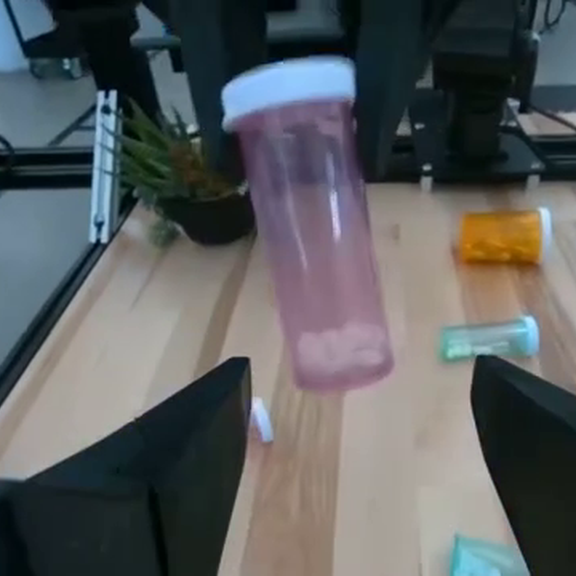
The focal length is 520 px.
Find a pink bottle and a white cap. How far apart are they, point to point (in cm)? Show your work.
Pink bottle: at (288, 98), depth ≈ 9.8 cm
White cap: at (314, 79), depth ≈ 9.8 cm
Offset in the image plane ≈ 0.6 cm
Depth offset = 9.8 − 9.8 = 0.0 cm
Straight-line distance = √(offset in the image plane² + depth offset²) = √(0.6² + 0.0²) = 0.6 cm
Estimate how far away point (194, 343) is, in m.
0.39
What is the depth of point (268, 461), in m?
0.30
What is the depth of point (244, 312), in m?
0.41
